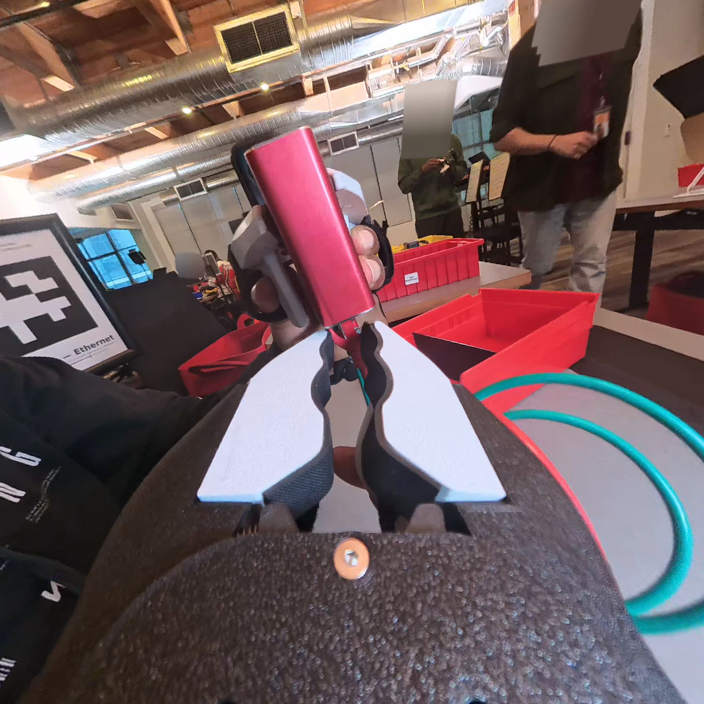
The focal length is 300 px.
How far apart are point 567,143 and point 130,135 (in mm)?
5984

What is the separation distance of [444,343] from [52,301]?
0.735 m

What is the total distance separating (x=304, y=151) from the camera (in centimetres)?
9.4

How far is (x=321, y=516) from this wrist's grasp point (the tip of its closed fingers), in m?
0.272

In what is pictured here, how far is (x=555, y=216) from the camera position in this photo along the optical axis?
4.613 feet

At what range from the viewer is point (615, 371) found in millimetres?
423

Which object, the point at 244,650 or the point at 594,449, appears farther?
the point at 594,449

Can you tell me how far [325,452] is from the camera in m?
0.072

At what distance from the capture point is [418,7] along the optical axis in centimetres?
278.6

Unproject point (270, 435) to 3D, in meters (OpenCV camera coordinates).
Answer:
(-0.021, 0.022, 0.077)

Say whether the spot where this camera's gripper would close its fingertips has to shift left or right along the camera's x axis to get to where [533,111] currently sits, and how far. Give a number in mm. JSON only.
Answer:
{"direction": "right", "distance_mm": 756}

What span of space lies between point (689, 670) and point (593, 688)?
25.7cm

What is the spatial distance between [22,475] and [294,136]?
0.367m

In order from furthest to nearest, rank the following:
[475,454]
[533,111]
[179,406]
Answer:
1. [533,111]
2. [179,406]
3. [475,454]

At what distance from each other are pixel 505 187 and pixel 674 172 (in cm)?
420.0

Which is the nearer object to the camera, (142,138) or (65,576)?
(65,576)

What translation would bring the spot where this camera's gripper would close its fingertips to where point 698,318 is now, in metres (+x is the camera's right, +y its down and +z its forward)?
(1.731, -0.159, 1.330)

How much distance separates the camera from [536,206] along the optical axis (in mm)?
1394

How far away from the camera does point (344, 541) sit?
0.171ft

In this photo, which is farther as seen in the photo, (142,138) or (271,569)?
(142,138)

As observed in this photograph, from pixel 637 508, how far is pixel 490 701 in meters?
0.331

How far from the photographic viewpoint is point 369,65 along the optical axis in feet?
13.795

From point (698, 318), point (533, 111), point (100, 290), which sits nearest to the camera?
point (100, 290)

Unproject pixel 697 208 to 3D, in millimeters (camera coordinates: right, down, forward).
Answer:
(1620, -672, 1386)

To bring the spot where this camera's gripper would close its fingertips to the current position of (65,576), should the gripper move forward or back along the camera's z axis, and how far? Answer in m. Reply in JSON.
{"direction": "forward", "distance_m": 0.093}

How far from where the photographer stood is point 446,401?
0.087 metres

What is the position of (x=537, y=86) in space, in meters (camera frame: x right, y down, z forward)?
(0.744, -1.065, 1.186)
